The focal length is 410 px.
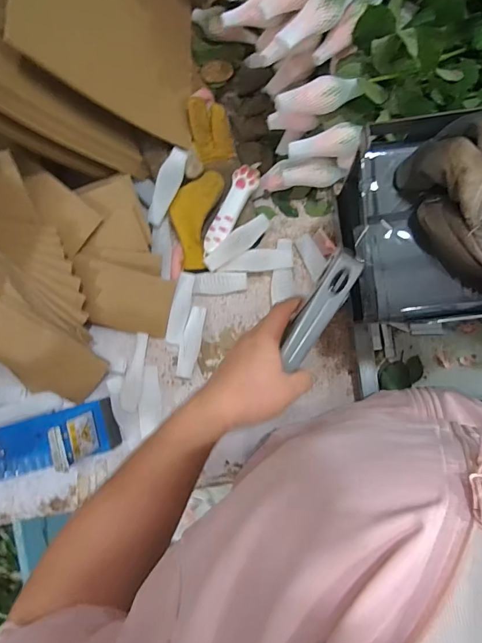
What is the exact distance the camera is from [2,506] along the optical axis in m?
0.515

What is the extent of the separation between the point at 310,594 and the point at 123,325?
38.2 cm

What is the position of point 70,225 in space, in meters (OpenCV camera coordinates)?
(-0.187, -0.105, 0.439)

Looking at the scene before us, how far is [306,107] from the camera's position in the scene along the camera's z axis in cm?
39.1

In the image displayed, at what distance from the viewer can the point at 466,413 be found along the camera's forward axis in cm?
37.6

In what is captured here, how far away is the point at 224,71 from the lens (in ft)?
1.617

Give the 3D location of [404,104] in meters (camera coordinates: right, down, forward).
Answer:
(0.166, -0.221, 0.407)

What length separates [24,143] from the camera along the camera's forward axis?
15.06 inches

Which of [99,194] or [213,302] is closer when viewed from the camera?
[99,194]

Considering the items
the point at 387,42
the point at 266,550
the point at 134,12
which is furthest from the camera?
the point at 134,12

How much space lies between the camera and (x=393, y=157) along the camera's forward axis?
31.7 cm

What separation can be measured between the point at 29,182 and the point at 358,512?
1.411 ft

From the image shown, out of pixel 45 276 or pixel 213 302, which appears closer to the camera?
pixel 45 276

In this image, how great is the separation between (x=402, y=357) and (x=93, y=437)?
1.191 ft

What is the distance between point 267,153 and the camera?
481 mm

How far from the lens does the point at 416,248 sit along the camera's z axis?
12.86 inches

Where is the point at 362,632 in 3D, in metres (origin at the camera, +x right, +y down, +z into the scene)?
(0.044, 0.112, 0.152)

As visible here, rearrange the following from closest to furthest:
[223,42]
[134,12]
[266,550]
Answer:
[266,550] < [134,12] < [223,42]

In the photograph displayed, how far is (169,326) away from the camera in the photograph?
1.614 ft

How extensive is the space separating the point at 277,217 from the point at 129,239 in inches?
7.07

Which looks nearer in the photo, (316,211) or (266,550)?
(266,550)

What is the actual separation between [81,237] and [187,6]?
0.318m

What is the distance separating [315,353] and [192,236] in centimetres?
20.2
